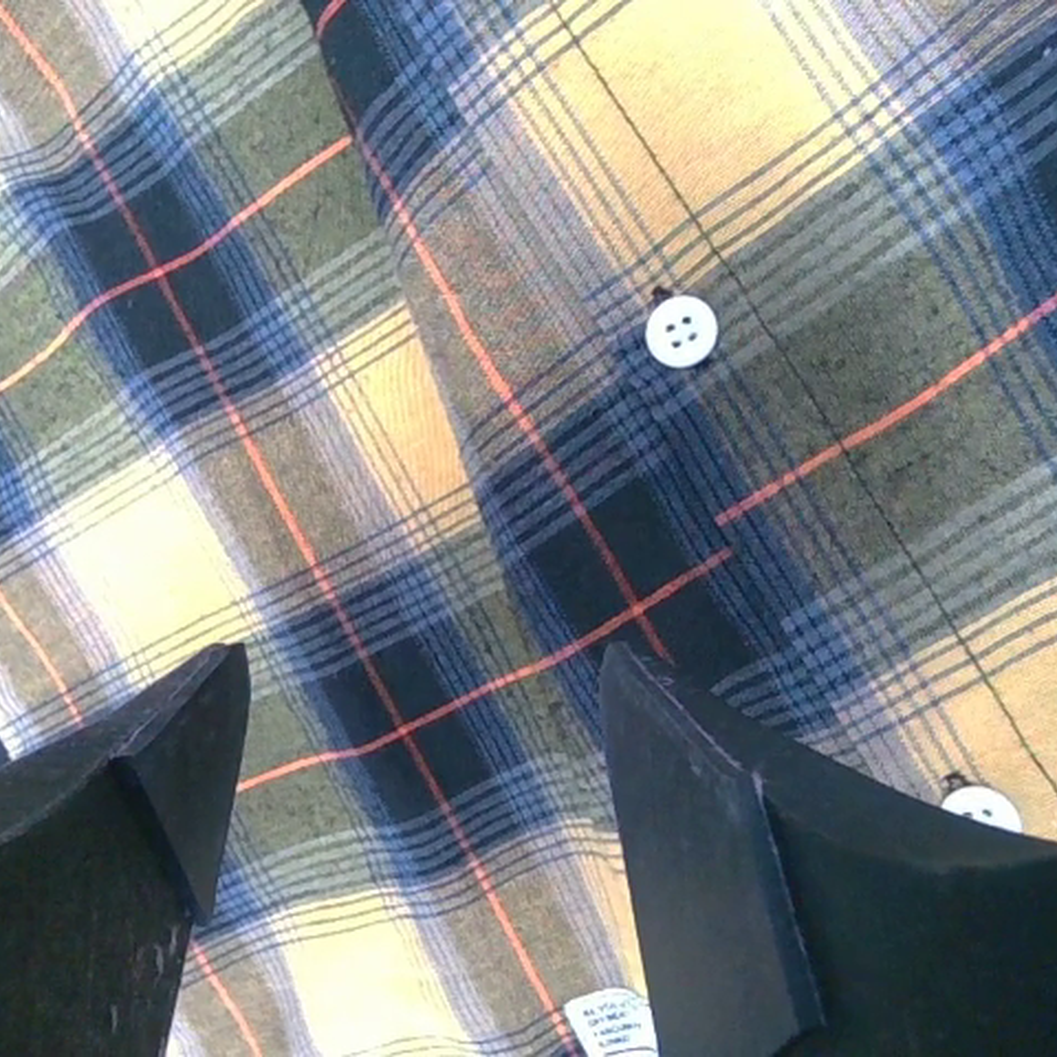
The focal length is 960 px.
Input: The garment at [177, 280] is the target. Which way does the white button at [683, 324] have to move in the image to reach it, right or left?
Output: Left
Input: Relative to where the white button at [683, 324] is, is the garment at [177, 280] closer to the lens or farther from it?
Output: Farther
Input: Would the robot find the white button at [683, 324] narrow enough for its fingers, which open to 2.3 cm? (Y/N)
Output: Y
